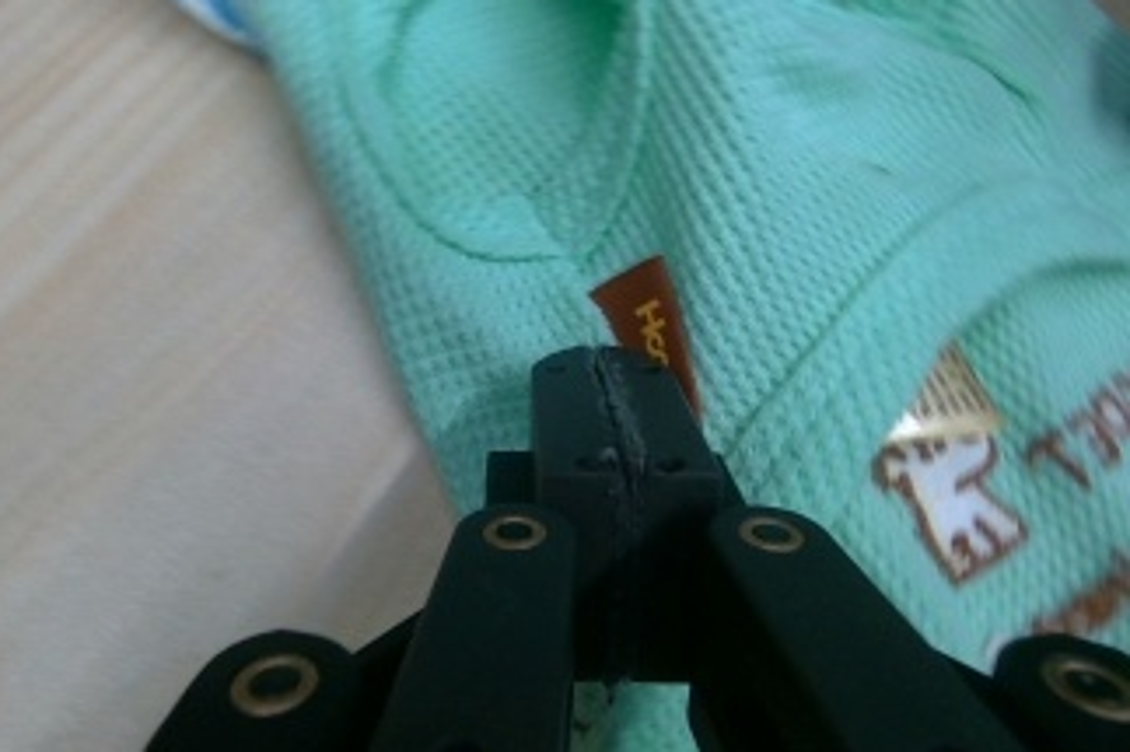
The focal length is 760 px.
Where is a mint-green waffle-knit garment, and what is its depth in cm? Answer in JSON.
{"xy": [813, 117], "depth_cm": 11.5}
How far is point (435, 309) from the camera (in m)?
0.097
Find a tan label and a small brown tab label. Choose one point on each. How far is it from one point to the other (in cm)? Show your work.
Tan label: pixel (953, 410), depth ~ 11.4 cm
Small brown tab label: pixel (634, 299), depth ~ 9.9 cm
Gap across the image ~ 5.3 cm
Depth gap = 11.4 - 9.9 = 1.5 cm
Total distance = sqrt(gap across the image**2 + depth gap**2) = sqrt(5.3**2 + 1.5**2) = 5.5 cm
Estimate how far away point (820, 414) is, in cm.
9.3
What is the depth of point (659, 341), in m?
0.097
